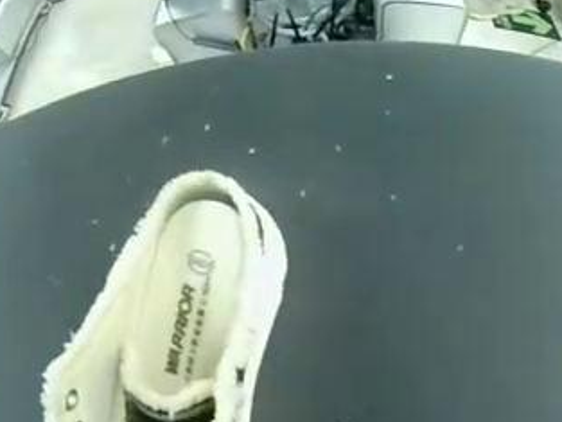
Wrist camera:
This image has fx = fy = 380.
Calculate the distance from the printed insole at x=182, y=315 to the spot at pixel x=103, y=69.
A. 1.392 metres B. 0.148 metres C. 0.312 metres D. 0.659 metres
A
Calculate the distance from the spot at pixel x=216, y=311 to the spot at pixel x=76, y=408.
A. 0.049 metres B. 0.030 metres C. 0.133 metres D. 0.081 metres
D
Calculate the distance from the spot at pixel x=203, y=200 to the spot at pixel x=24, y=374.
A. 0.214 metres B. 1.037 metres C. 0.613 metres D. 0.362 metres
A
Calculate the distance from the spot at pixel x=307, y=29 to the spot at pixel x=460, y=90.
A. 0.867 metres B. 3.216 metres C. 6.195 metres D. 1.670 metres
A
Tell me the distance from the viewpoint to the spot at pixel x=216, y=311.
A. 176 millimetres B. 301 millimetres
A
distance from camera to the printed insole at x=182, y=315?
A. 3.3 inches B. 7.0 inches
B
